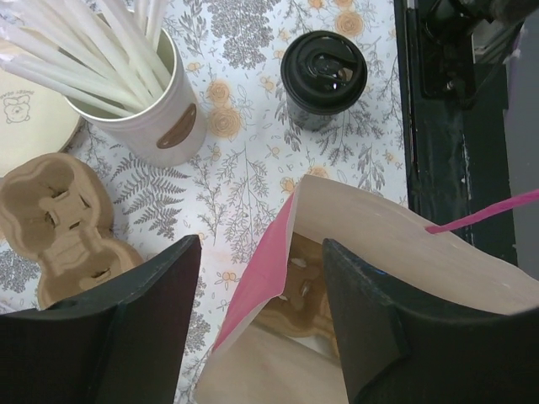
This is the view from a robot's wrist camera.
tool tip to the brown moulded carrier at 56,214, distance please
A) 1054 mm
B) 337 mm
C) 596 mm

B

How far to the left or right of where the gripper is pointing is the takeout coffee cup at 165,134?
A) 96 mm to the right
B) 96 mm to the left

B

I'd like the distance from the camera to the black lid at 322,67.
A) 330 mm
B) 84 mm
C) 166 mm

A

